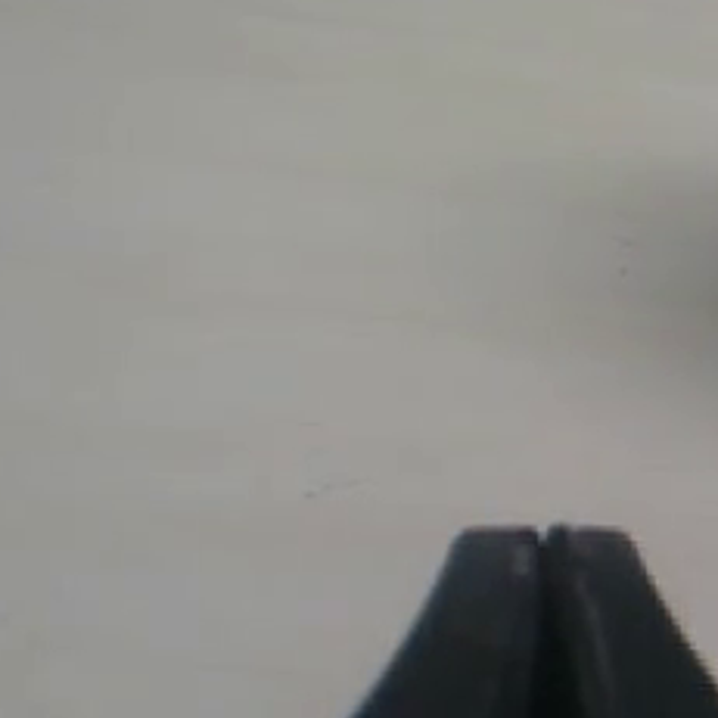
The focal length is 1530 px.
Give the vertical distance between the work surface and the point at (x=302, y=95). 0.0 centimetres.
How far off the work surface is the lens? 27.1 centimetres.
